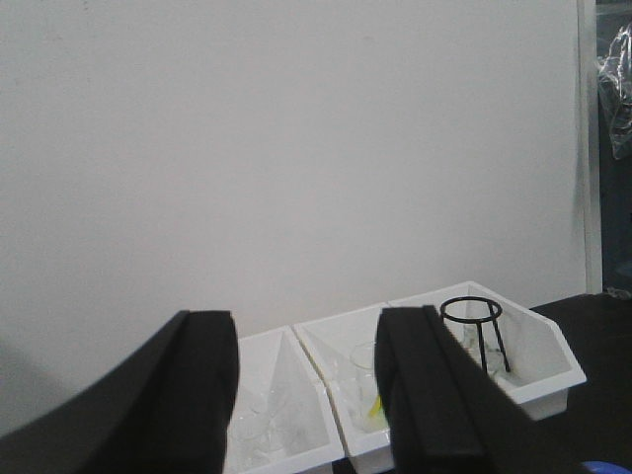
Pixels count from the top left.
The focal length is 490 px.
the spot at (165, 190)-the spot at (580, 107) closer to camera: spot at (165, 190)
the spot at (58, 171) depth estimate (centimeters): 67.8
depth at the spot at (617, 218) (centimeters): 91.5
depth reading for the spot at (580, 252) (centimeters): 93.7
depth at the spot at (236, 93) (centimeters): 71.7
the spot at (538, 212) camera distance (centimeters): 89.6
Distance (the spot at (538, 212), the spot at (580, 107)) (centimeters): 19.8
